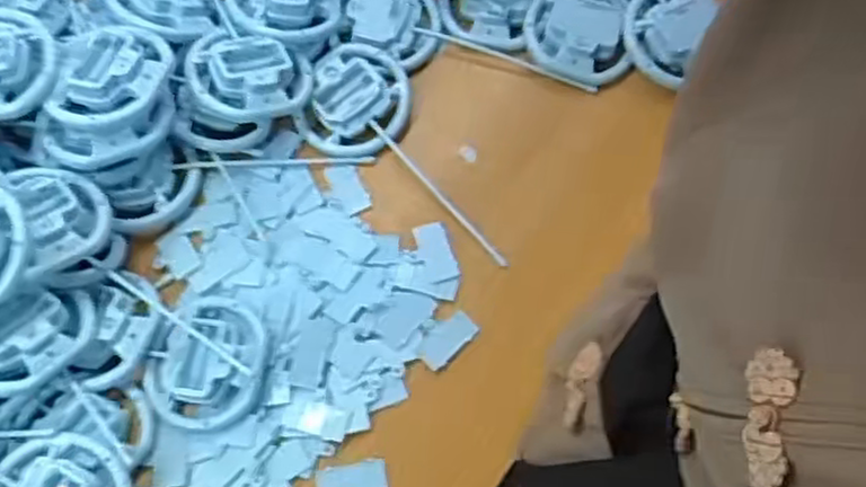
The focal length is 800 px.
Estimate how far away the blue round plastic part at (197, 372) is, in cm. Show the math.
Edge pixels: (205, 296), (205, 431)
Real size ≈ 10.5 cm
Apparent size = 431 − 296 = 135 px
Distance from the camera = focal length × real size ÷ apparent size = 800 × 10.5 ÷ 135 = 62.2 cm
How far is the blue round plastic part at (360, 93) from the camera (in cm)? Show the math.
Edge pixels: (294, 117), (409, 116)
Real size ≈ 10.2 cm
Apparent size = √((409 − 294)² + (117 − 116)²) = 115 px
Distance from the camera = focal length × real size ÷ apparent size = 800 × 10.2 ÷ 115 = 71.0 cm
